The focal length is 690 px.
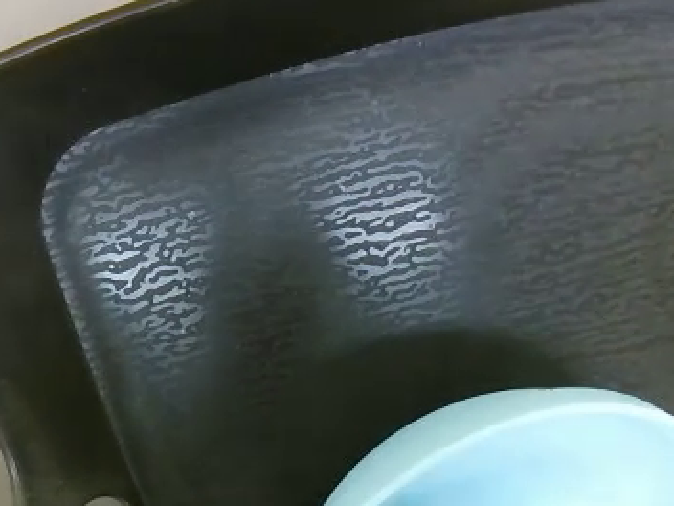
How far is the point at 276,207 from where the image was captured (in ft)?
0.510

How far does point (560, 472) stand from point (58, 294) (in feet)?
0.424

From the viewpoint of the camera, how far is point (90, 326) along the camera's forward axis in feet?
0.488

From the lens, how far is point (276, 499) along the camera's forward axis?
0.167 m

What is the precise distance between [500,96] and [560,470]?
0.306 feet

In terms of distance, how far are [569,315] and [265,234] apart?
8.6 cm

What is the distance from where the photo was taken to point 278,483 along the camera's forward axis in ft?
0.547

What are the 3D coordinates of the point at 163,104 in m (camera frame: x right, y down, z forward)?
(-0.037, -0.033, 0.145)

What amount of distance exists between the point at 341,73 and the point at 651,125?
9.0 centimetres

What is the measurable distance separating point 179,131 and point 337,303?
0.177 ft

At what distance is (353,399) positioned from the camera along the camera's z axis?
0.552 ft

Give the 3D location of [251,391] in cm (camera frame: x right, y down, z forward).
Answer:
(-2.0, 3.3, 16.1)

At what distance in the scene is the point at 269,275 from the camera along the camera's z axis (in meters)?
0.158

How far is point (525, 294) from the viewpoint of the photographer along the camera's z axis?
0.177 meters

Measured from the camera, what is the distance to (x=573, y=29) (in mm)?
169

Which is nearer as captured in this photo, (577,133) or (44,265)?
(44,265)

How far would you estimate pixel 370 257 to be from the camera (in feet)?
0.535

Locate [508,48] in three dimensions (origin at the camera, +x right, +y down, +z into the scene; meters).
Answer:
(0.043, -0.051, 0.165)

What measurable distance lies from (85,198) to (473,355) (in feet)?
0.336
